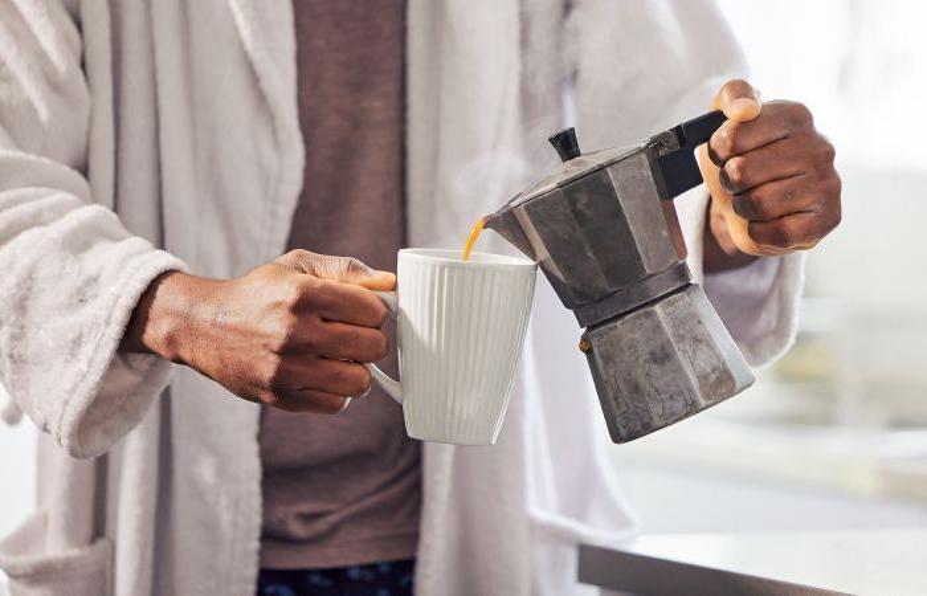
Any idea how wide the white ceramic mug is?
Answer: approx. 2.9 inches
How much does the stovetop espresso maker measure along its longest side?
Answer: approx. 7.4 inches
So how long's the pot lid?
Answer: approx. 3.5 inches
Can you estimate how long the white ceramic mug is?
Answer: approx. 4.4 inches
